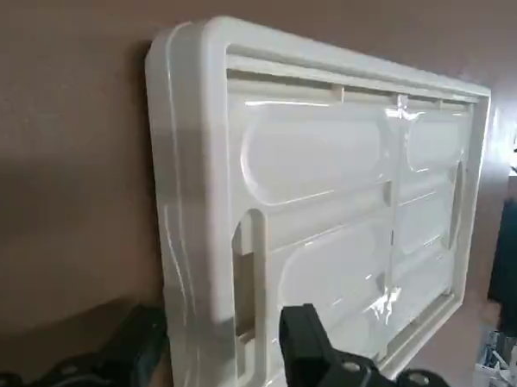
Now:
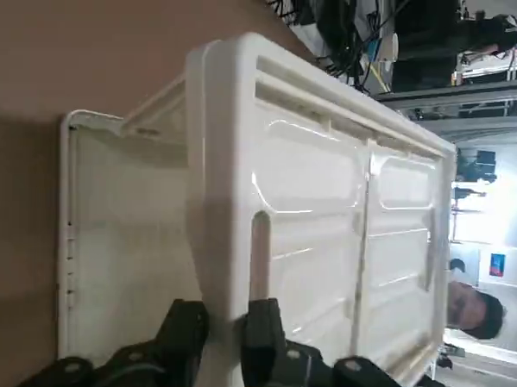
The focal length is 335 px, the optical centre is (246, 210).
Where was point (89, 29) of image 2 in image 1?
out of view
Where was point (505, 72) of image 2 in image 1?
out of view
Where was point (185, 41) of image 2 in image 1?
out of view
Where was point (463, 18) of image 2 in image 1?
out of view
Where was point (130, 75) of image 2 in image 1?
out of view
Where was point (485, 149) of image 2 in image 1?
out of view
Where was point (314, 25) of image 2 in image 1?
out of view
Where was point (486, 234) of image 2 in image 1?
out of view
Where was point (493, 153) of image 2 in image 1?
out of view
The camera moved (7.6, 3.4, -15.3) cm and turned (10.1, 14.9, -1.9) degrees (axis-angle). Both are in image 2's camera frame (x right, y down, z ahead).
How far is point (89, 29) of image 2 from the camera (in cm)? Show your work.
In image 1: out of view, so can't triangulate
Depth by eye ~ 31.3 cm
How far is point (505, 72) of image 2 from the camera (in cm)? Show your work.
In image 1: out of view, so can't triangulate
Depth by eye ~ 504.7 cm
